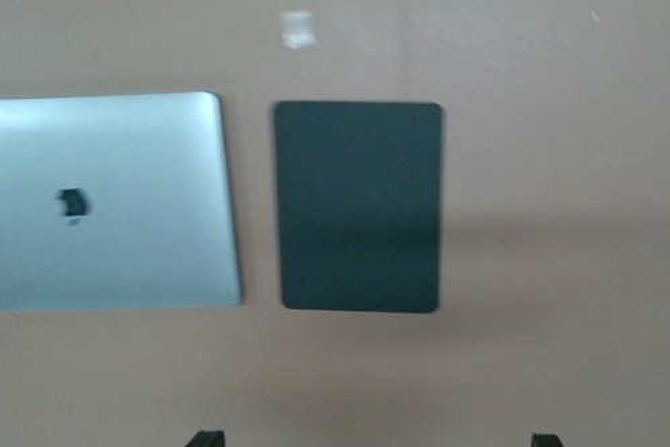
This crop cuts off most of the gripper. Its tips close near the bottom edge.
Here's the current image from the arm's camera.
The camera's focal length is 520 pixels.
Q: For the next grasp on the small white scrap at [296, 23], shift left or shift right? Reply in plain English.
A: With respect to the fingers, the small white scrap at [296, 23] is located on the left.
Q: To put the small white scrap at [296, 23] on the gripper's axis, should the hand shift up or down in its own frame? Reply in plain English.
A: To aim directly at the small white scrap at [296, 23], the end effector must shift, in its own frame, up.
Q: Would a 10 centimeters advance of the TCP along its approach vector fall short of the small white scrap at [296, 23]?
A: yes
